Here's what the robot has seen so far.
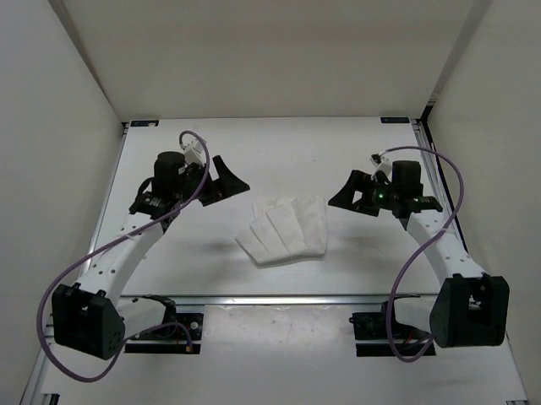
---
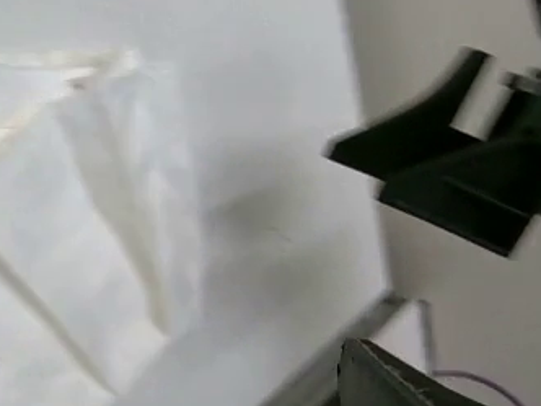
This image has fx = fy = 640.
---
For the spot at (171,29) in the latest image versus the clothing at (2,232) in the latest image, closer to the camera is the clothing at (2,232) in the latest image.
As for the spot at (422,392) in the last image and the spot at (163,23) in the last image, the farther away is the spot at (163,23) in the last image.
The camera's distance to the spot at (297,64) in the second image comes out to 66.0 centimetres.
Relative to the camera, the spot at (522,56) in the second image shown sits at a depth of 75.6 centimetres.
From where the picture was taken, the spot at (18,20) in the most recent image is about 37.6 centimetres away.
